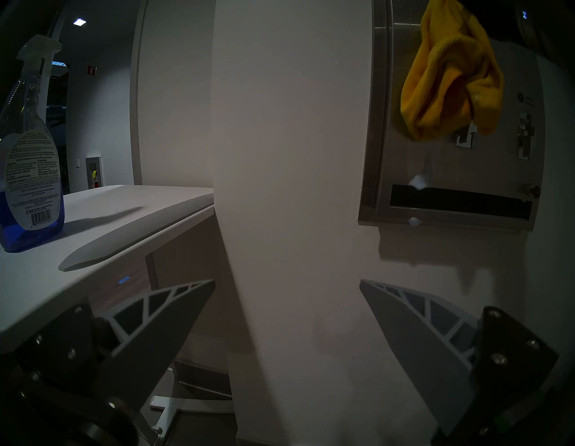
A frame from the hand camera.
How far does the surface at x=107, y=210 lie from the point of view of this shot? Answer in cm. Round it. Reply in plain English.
The surface at x=107, y=210 appears at a camera distance of 35 cm.
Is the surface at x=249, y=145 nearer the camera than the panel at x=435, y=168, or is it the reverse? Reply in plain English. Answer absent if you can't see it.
Of the surface at x=249, y=145 and the panel at x=435, y=168, the one in front from the camera's view is the panel at x=435, y=168.
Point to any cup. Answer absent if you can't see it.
absent
